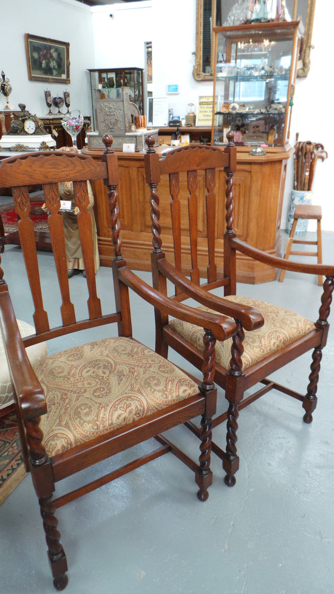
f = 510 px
**What distance is the vertical chair splat at 29,254 from the camera at, in m? Digits only.**
1.74

**What distance is the chair backrest at 193,205 from the camera at, in m? Digits only.**
2.01

**What distance is the glass stemware from the camera at, in m? Digits only.**
3.53

**What distance is the point at 262,434 from the camera at, in m? Digits only.**
2.09

**What distance is the point at 160,375 from the camera at, in m? Digits only.**
1.69

**What distance is the point at 198,497 from the camera at, in m? Digits only.**
1.83

**how far between the vertical chair splat at 29,254 and the glass stemware at 73,124
(Unit: m) Digits only.**
2.08

